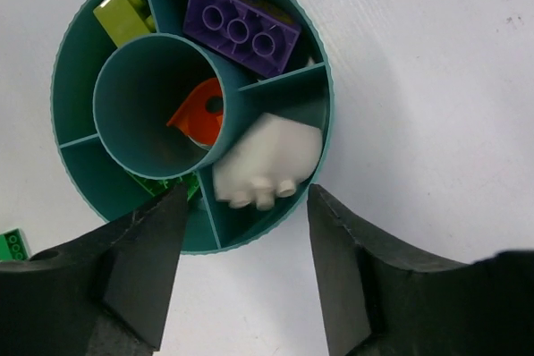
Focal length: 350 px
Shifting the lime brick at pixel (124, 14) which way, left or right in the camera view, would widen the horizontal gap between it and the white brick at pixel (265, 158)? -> left
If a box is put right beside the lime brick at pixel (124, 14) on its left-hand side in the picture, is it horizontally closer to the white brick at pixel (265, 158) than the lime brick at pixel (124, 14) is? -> no
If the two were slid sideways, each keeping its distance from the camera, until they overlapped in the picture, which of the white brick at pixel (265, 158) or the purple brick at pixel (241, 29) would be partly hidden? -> the purple brick
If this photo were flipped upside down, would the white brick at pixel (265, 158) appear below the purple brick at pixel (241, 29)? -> no
